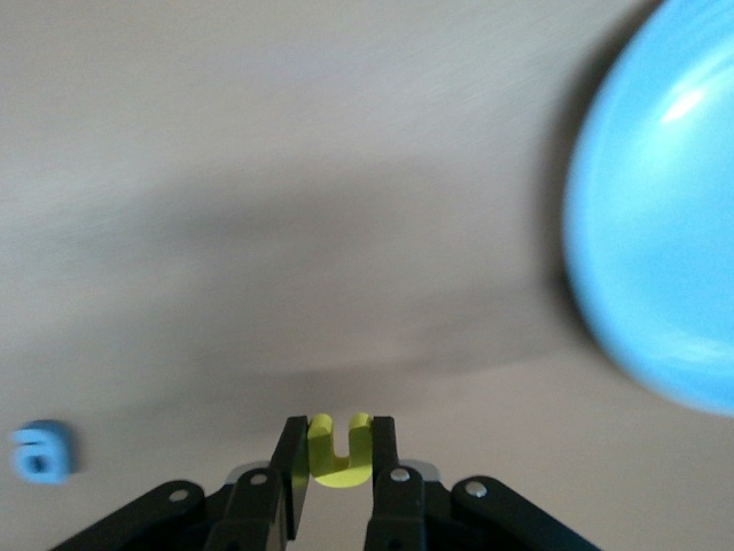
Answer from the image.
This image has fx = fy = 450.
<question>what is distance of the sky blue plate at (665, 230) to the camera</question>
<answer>The depth is 19.3 cm.</answer>
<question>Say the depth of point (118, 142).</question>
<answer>Approximately 19.1 cm.</answer>
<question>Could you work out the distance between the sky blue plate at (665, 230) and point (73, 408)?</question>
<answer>Straight line: 29.8 cm.</answer>
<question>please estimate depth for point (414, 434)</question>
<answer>Approximately 22.9 cm.</answer>
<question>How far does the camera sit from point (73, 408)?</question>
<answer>22.8 cm, roughly.</answer>
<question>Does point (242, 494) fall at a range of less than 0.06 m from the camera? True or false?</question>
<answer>False.</answer>
